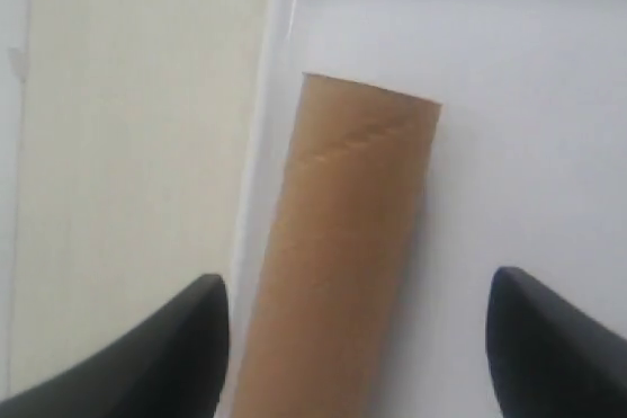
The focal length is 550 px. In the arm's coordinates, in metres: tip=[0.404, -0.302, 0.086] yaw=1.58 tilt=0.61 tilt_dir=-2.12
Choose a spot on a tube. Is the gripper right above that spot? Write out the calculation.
Tube: at (337, 279)
Going straight down, the gripper lands at: (499, 262)
Offset right in the image ≈ -0.029 m
Offset up in the image ≈ 0.002 m
Image right, in the arm's axes = (cos(yaw), sin(yaw)) = (cos(1.58), sin(1.58)) = (-0.009, 1.000)
Image up, in the arm's axes = (-sin(yaw), cos(yaw)) = (-1.000, -0.009)
Move = offset right · image right + offset up · image up = -0.029 · (-0.009, 1.000) + 0.002 · (-1.000, -0.009) = (-0.002, -0.029) m
Goal = tip + move = (0.404, -0.302) + (-0.002, -0.029) = (0.402, -0.331) m
Length of the move = √((-0.002)² + (-0.029)²) = 0.029 m
Lined up (within 0.02 m)? 0.029 ≥ 0.02, so no
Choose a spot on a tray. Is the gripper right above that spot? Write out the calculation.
Tray: at (542, 113)
Going straight down, the gripper lands at: (499, 262)
Offset right in the image ≈ 0.013 m
Offset up in the image ≈ 0.054 m
Image right, in the arm's axes = (cos(yaw), sin(yaw)) = (cos(1.58), sin(1.58)) = (-0.009, 1.000)
Image up, in the arm's axes = (-sin(yaw), cos(yaw)) = (-1.000, -0.009)
Move = offset right · image right + offset up · image up = 0.013 · (-0.009, 1.000) + 0.054 · (-1.000, -0.009) = (-0.054, 0.013) m
Goal = tip + move = (0.404, -0.302) + (-0.054, 0.013) = (0.350, -0.289) m
Length of the move = √((-0.054)² + 0.013²) = 0.056 m
Lined up (within 0.02 m)? 0.056 ≥ 0.02, so no
